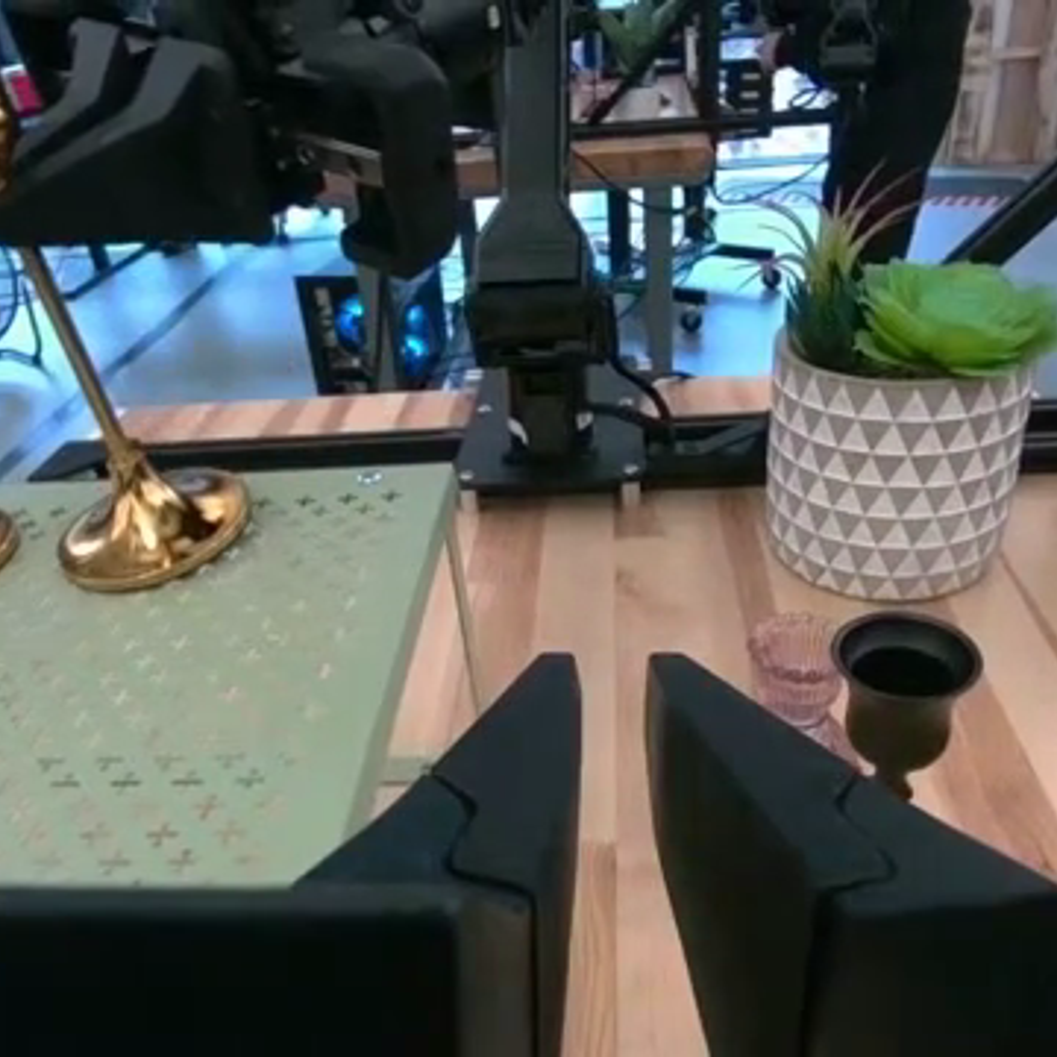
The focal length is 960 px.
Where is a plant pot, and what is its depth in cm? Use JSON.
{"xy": [891, 474], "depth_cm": 47.6}
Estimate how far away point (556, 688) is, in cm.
9.5
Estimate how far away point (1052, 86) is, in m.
4.187
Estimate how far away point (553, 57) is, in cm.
55.4
